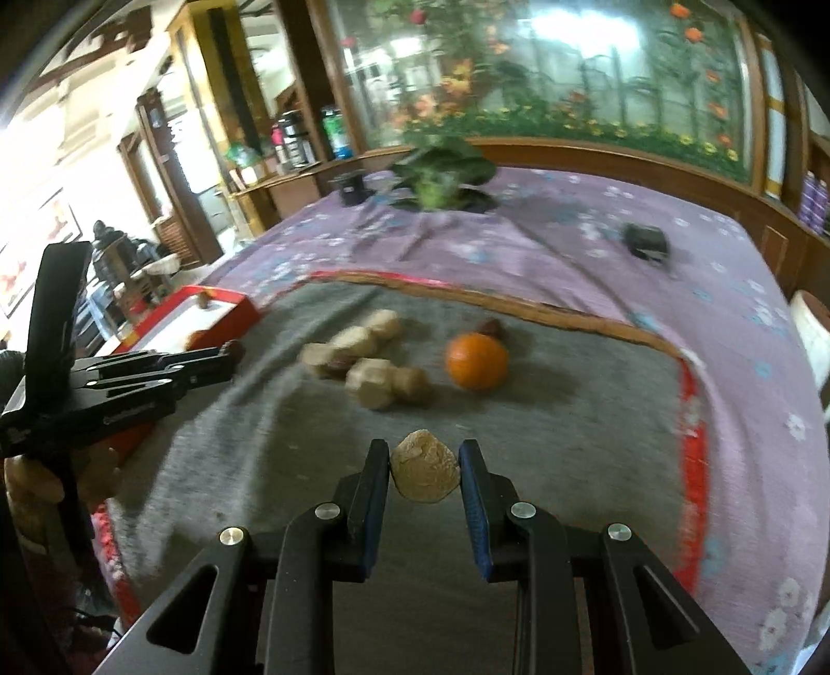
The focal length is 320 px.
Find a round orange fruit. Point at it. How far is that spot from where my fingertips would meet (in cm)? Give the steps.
Where the fingertips would meet: at (421, 457), depth: about 12.9 cm
Round orange fruit: at (476, 359), depth: about 17.4 cm
Forward = object depth - fingertip depth = 17.4 - 12.9 = 4.5 cm
Right of the fingertips: about 3.1 cm
Down from the fingertips: about -4.2 cm
Total distance = sqrt(forward^2 + right^2 + down^2) = sqrt(4.5^2 + 3.1^2 + (-4.2)^2) = 6.9 cm
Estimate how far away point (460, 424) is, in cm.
18.1
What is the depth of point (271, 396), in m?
0.22
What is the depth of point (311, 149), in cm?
144.3
